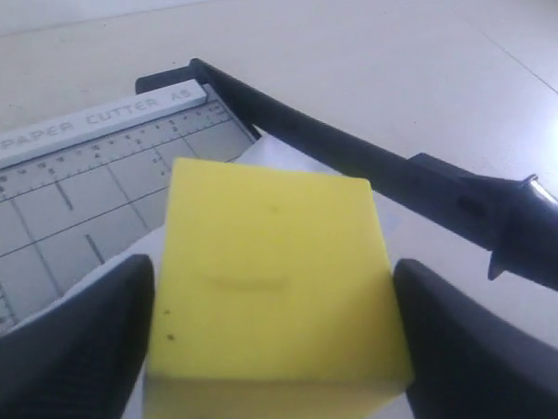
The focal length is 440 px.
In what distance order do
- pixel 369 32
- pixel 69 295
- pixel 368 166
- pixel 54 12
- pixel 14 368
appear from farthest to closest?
pixel 369 32 → pixel 54 12 → pixel 368 166 → pixel 69 295 → pixel 14 368

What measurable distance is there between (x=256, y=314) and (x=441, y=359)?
0.131 feet

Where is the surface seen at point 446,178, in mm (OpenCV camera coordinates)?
(75, -14, 201)

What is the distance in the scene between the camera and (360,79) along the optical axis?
432 millimetres

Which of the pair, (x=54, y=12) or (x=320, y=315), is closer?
(x=320, y=315)

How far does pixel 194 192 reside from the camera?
0.120 m

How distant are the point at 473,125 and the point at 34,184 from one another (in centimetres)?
38.0

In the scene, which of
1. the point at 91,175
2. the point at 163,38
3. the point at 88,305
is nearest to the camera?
the point at 88,305

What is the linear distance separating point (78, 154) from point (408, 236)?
9.20 inches

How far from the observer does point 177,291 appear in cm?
10.1

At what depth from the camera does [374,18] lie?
0.502 meters

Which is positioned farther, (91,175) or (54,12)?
(54,12)

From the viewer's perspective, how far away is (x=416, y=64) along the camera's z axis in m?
0.469

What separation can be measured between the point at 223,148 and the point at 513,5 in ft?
1.802

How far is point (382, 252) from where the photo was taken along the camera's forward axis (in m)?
0.121

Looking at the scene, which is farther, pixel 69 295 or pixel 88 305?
pixel 69 295

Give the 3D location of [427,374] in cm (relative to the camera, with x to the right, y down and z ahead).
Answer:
(3.3, 3.6, 10.1)

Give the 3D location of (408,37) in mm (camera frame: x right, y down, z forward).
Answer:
(146, -194, 496)

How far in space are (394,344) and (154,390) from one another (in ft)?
0.177

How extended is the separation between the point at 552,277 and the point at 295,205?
0.124 m

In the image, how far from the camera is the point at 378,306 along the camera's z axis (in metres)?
0.110

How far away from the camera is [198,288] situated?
103 millimetres

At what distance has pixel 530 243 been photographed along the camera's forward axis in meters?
0.184
